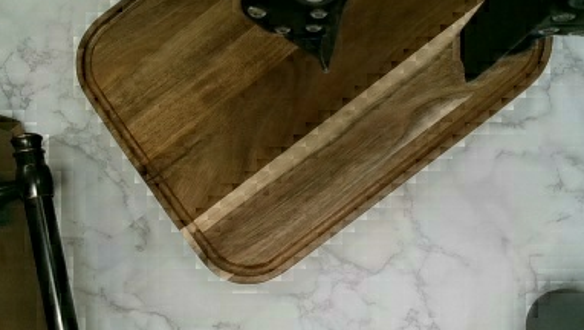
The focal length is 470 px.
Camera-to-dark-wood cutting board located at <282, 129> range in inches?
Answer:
17.2
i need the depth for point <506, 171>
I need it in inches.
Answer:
16.7
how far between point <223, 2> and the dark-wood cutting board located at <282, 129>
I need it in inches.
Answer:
5.3
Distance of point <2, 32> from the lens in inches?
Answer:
19.7
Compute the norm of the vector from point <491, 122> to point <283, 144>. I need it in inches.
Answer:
7.6
